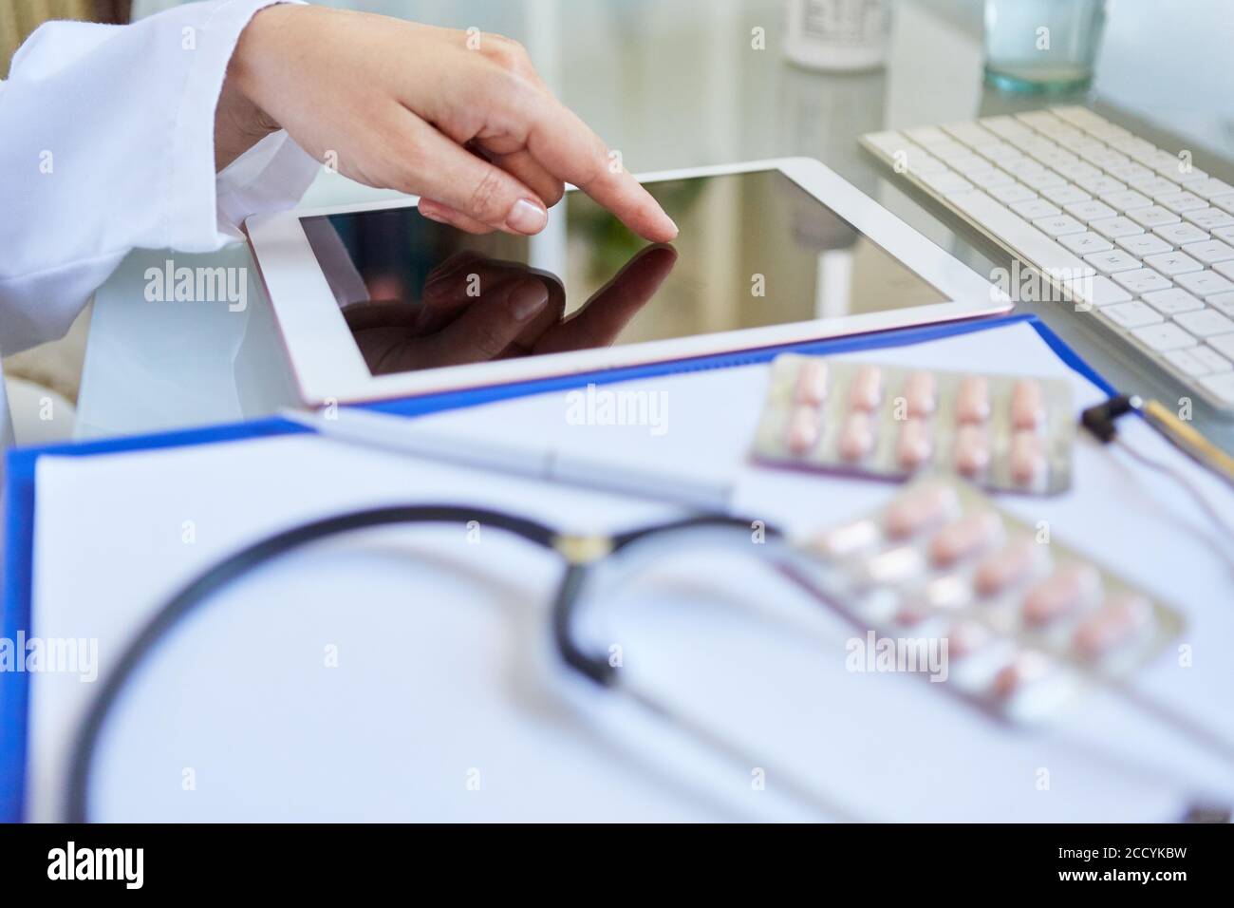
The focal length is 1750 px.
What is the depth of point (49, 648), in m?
0.417
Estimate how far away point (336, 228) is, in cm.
62.3
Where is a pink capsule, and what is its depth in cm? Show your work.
Location: (1061, 595)
Edge pixels: (1023, 614), (1099, 574)
Size in pixels = √((1099 - 1023)² + (614 - 574)²) = 86 px
Actual size ≈ 2.1 cm
Distance from the camera = focal length × actual size / size in pixels = 1750 × 2.1 / 86 = 42.7 cm
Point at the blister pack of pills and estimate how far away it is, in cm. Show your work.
Location: (982, 599)
Edge pixels: (801, 540), (1152, 655)
Size in pixels = √((1152 - 801)² + (655 - 540)²) = 369 px
Actual size ≈ 8.9 cm
Distance from the camera = focal length × actual size / size in pixels = 1750 × 8.9 / 369 = 42.2 cm
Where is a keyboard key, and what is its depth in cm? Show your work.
Location: (1019, 235)
Edge pixels: (953, 196), (1085, 274)
Size in pixels = √((1085 - 953)² + (274 - 196)²) = 153 px
Actual size ≈ 5.5 cm
Distance from the camera = focal length × actual size / size in pixels = 1750 × 5.5 / 153 = 62.9 cm
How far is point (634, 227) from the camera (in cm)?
63.1
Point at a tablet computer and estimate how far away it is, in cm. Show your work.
Location: (599, 282)
Edge pixels: (278, 307), (987, 282)
Size in pixels = √((987 - 278)² + (307 - 282)²) = 709 px
Actual size ≈ 23.8 cm
Distance from the camera = focal length × actual size / size in pixels = 1750 × 23.8 / 709 = 58.7 cm
